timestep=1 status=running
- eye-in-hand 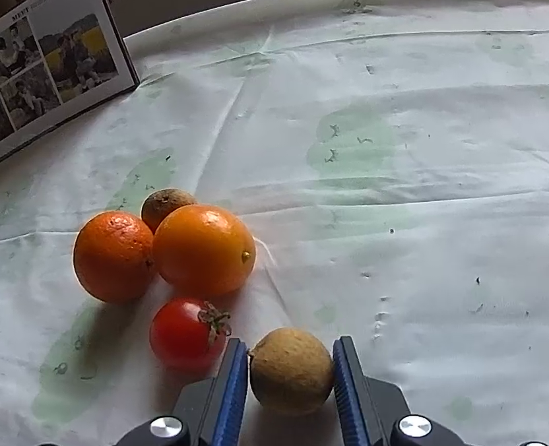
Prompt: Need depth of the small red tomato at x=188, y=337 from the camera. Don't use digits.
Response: Thirteen centimetres.

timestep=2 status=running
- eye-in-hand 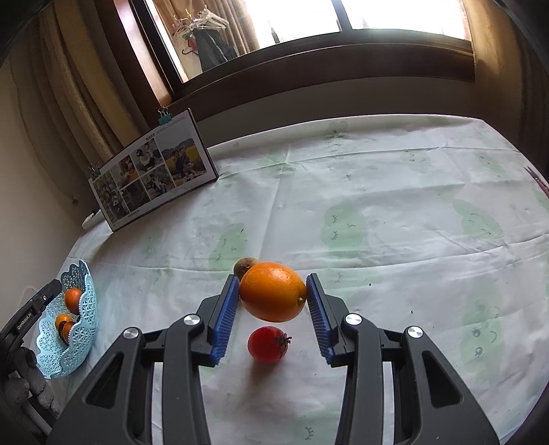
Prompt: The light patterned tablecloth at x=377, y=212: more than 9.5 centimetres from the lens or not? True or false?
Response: True.

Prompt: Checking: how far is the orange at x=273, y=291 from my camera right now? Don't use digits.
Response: Eleven centimetres.

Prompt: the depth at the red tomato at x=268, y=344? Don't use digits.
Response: Twelve centimetres.

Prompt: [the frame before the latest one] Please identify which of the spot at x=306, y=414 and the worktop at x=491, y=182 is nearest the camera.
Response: The spot at x=306, y=414.

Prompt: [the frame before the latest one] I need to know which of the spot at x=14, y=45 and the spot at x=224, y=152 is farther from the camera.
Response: The spot at x=14, y=45.

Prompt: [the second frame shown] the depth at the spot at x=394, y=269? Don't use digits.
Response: Fifteen centimetres.

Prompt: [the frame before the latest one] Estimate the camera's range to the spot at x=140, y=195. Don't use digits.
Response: Twenty-three centimetres.

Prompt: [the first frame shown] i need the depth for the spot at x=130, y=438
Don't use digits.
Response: Seven centimetres.

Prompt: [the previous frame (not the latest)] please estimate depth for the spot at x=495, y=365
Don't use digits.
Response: Eleven centimetres.

